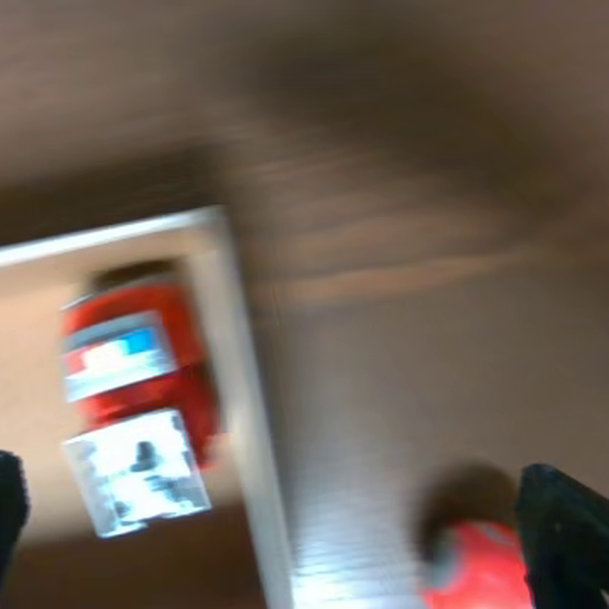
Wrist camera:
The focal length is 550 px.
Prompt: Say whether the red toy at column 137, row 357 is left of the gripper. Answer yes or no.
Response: Yes

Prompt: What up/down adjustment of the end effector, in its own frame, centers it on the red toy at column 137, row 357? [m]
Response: Down 0.047 m

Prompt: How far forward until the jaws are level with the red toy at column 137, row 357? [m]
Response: 0.130 m

